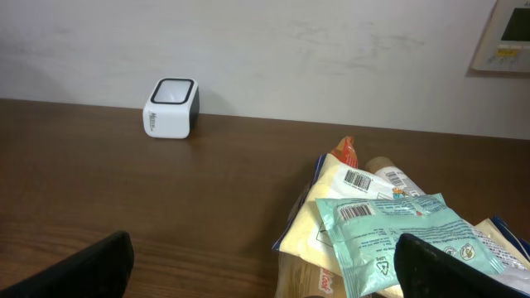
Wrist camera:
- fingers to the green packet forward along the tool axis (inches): 3.9
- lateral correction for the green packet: right
